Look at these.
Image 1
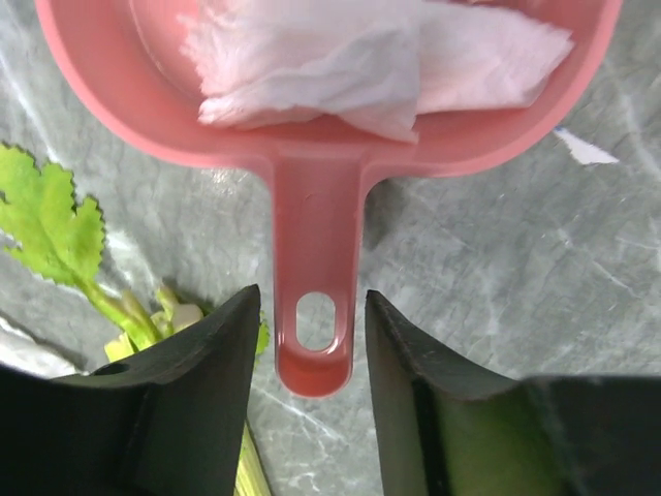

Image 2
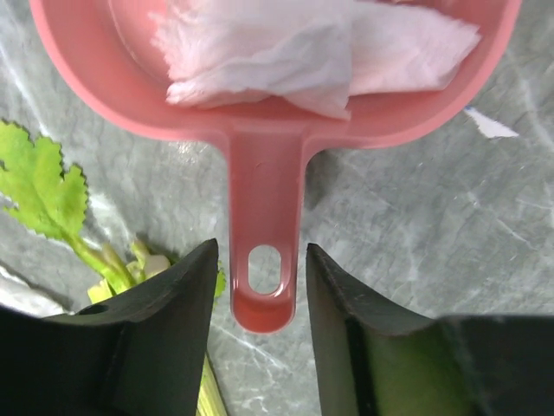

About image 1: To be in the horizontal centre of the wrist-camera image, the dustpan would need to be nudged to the right.
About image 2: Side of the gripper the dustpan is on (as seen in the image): left
